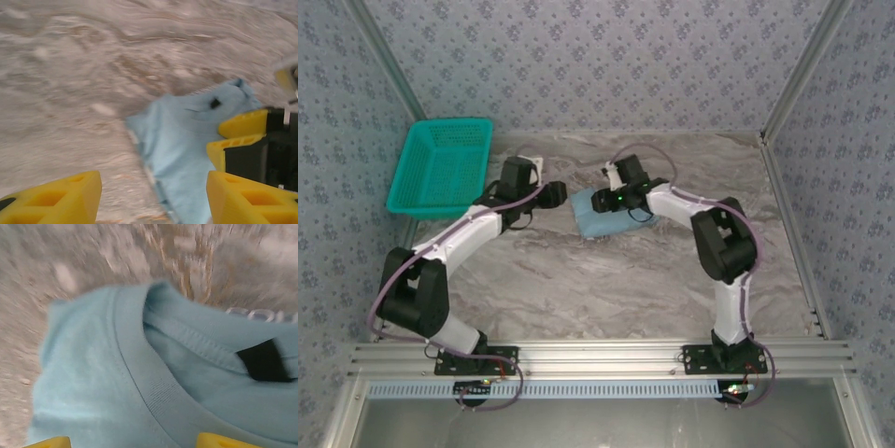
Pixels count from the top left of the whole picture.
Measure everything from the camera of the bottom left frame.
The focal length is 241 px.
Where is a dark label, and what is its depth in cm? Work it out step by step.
Position in the image: (265, 362)
Endpoints: (255, 345), (271, 381)
Size in pixels = sqrt((271 - 255)**2 + (381 - 345)**2) = 39 px
Actual size ~ 1.8 cm
Distance from the camera = focal length * actual size / size in pixels = 241 * 1.8 / 39 = 11.1 cm
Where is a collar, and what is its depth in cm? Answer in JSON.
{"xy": [154, 386], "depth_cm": 11.8}
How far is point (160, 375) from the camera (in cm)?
11.8
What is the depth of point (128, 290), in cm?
13.5
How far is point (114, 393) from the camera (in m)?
0.13
